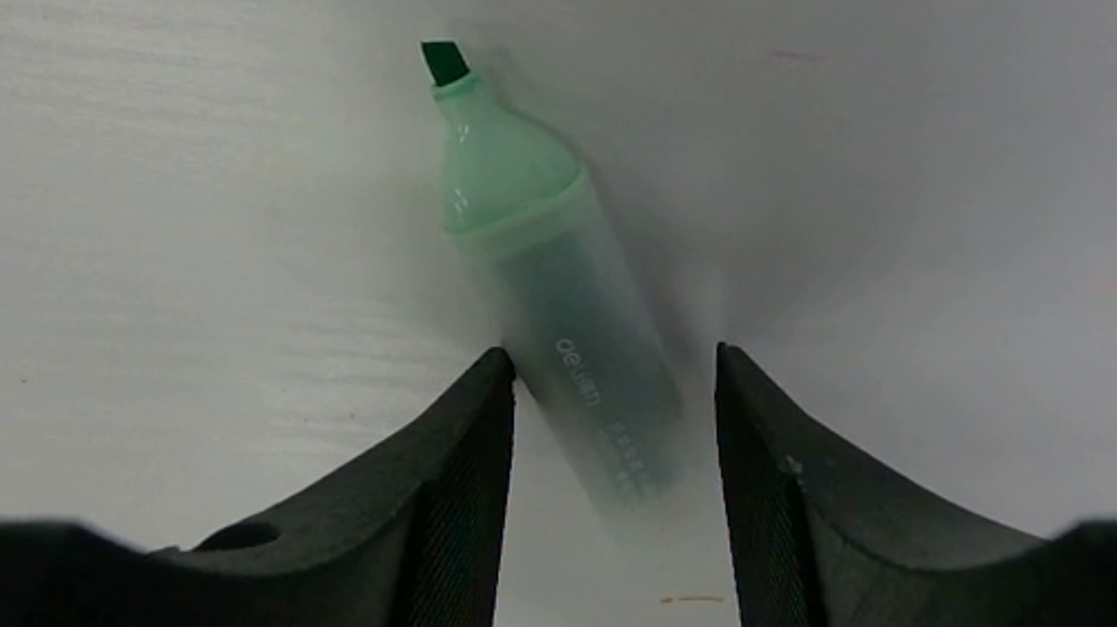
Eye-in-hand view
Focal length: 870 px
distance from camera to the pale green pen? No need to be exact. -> 13 centimeters
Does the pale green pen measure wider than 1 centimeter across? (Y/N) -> Y
